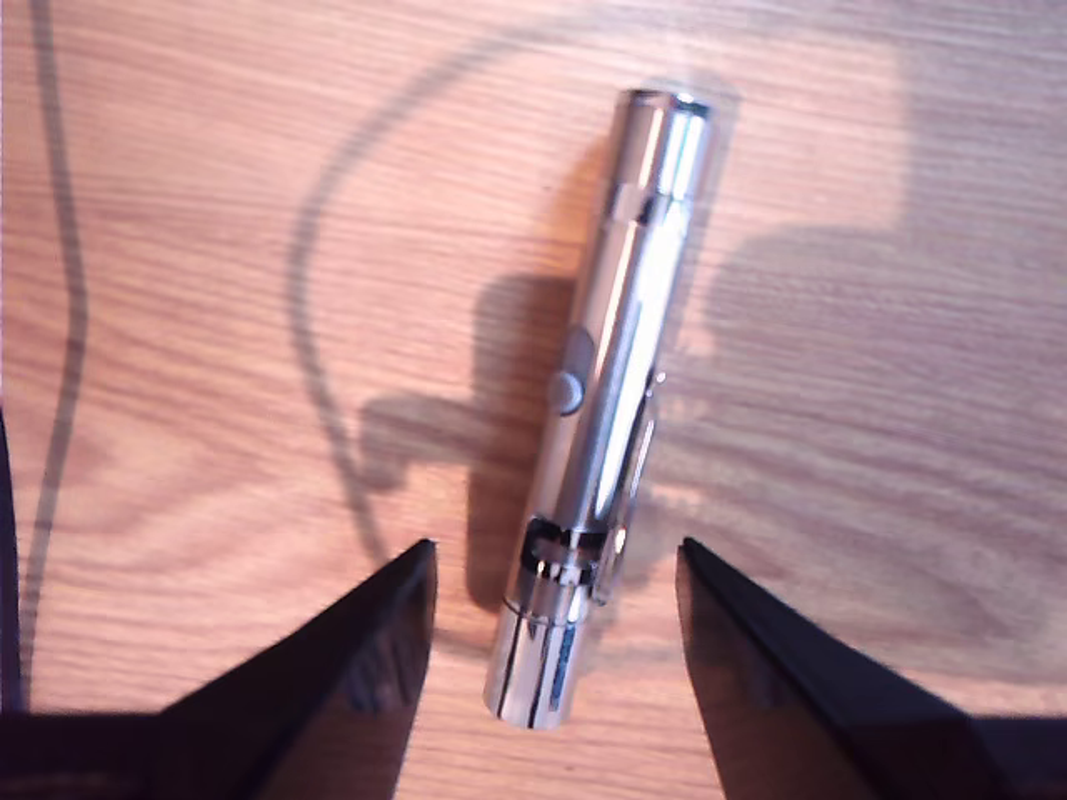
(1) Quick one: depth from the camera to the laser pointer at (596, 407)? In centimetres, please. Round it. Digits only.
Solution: 13
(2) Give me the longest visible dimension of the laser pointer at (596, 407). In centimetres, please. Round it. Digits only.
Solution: 11
